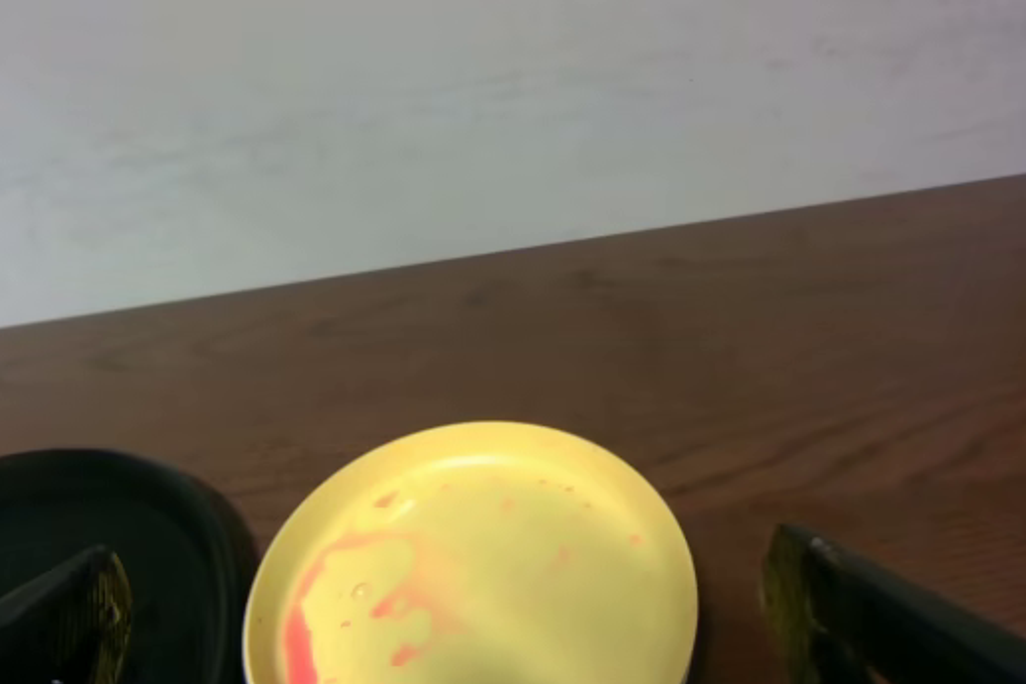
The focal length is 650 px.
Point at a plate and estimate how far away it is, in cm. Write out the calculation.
Pixel: (474, 585)
Endpoints: (260, 568), (692, 568)
Span in the image = 692 - 260 = 432 px
True span ≈ 18.9 cm
Distance = focal length * true span / span in the image = 650 * 18.9 / 432 = 28.4 cm
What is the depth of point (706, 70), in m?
0.53
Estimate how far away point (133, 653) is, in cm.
29.4
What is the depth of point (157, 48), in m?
0.52
